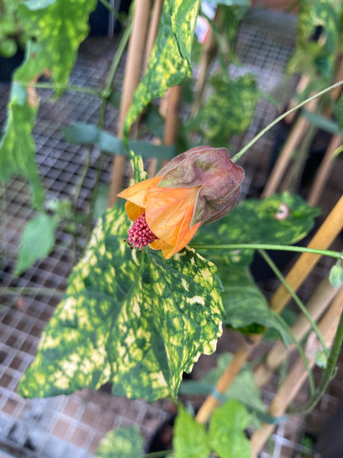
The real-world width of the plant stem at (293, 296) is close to 0.002 m.
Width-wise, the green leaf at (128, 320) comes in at 0.092 m.
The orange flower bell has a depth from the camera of 0.204 m.
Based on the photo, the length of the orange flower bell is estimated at 0.042 m.
